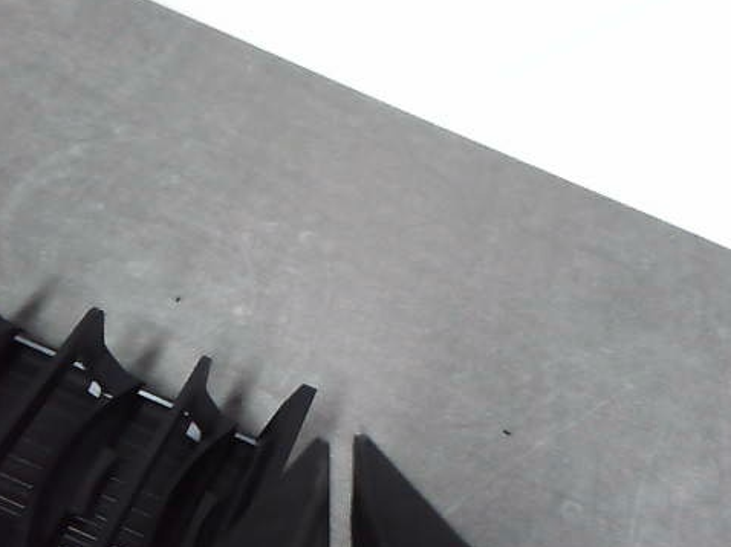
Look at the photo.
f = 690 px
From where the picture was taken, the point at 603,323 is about 540 mm away.
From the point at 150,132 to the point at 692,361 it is 449 mm.
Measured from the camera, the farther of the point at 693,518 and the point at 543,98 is the point at 543,98.
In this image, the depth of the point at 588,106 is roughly 591 mm.
